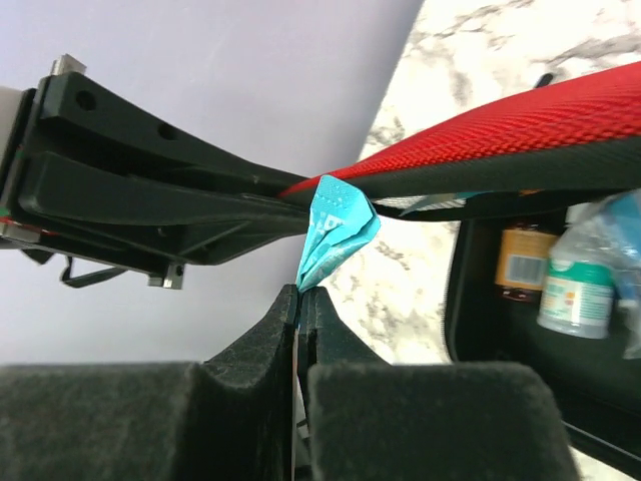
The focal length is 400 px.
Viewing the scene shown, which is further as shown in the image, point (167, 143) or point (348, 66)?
point (348, 66)

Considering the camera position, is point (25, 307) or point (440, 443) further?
point (25, 307)

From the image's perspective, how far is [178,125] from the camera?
1.667 feet

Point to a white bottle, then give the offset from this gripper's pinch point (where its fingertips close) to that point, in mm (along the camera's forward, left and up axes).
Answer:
[573, 291], offset (141, -194, -18)

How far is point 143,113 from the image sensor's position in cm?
16.5

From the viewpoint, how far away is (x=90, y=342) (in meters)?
0.614

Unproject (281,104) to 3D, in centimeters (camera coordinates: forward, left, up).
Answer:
(55.4, 5.7, 19.3)

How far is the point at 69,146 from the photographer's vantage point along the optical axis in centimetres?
15.7

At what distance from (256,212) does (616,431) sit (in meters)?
0.265

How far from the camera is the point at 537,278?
32.0cm

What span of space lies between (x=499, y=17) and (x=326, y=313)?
44.6 centimetres

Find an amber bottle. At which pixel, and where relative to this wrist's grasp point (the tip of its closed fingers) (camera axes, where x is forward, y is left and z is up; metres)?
(521,261), offset (0.177, -0.172, 0.003)

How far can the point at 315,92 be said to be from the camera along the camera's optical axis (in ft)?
1.855

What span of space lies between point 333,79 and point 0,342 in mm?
598

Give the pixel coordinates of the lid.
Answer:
(521, 130)

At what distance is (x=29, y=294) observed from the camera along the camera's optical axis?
0.529 meters

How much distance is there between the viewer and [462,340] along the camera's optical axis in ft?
1.116

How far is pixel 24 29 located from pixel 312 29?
321 millimetres

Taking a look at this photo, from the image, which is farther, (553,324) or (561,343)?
(561,343)

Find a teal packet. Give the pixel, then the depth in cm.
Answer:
(336, 232), 12.8 cm

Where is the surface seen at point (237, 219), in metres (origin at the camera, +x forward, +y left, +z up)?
(0.182, 0.039, 0.010)
